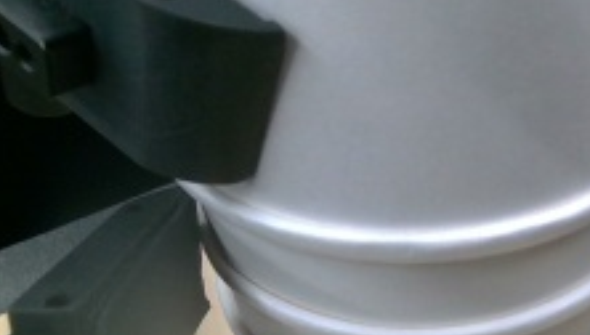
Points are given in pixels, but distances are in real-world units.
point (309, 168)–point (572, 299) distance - 0.038 m
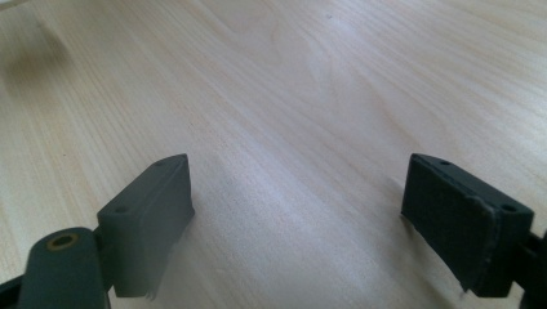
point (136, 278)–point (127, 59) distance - 0.118 m
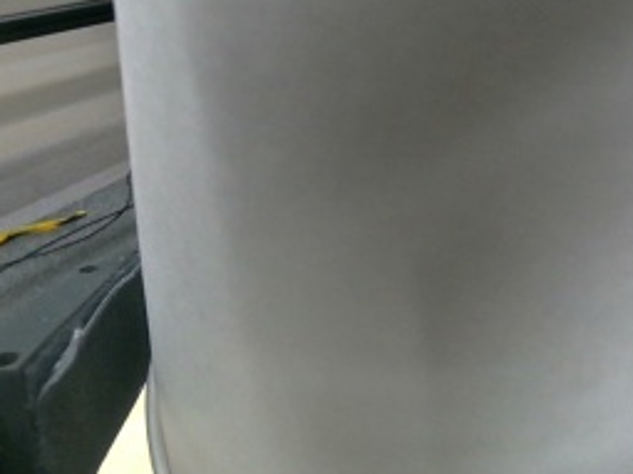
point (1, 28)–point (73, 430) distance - 1.045 m
